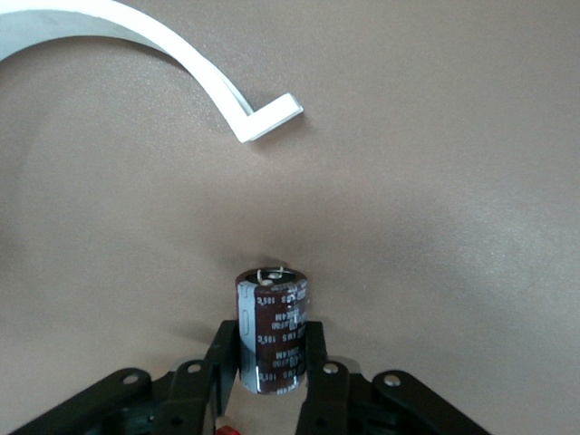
Side to side, the width of the electrolytic capacitor @ (273, 317) is about 2.7 cm.
From one end to the other, the electrolytic capacitor @ (273, 317) is roughly 5.1 cm.
The depth of the electrolytic capacitor @ (273, 317) is 13.7 cm.
The camera sees the white curved strip @ (218, 86) at a depth of 12.9 cm.
